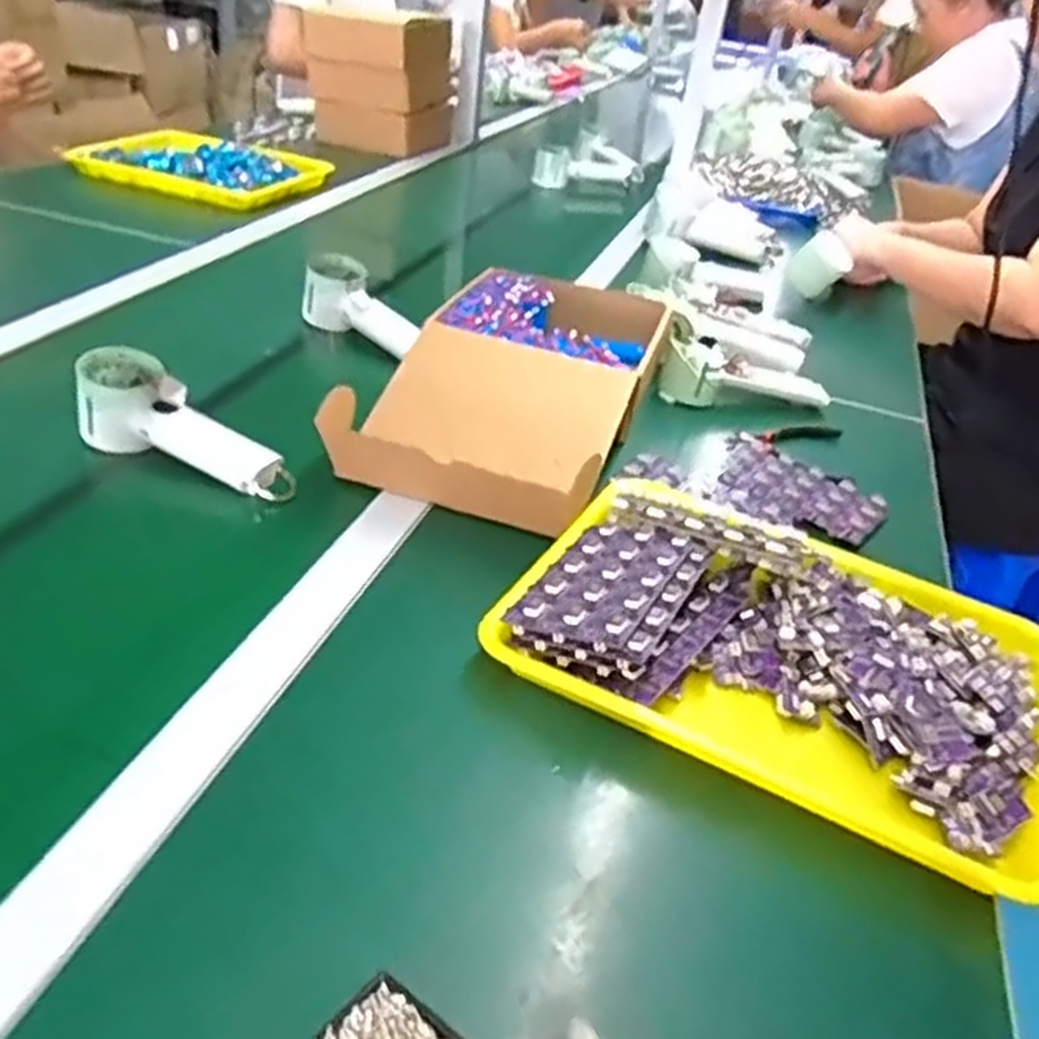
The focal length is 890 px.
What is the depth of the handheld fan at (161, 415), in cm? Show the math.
Opposite edges: (76, 410), (292, 476)
True span ≈ 18.5 cm
Span in pixels = √((292 - 76)² + (476 - 410)²) = 226 px
Distance from the camera = focal length × true span / span in pixels = 890 × 18.5 / 226 = 72.9 cm
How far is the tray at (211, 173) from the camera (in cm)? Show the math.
Opposite edges: (69, 148), (305, 195)
True span ≈ 39.5 cm
Span in pixels = √((305 - 69)² + (195 - 148)²) = 241 px
Distance from the camera = focal length × true span / span in pixels = 890 × 39.5 / 241 = 145.9 cm
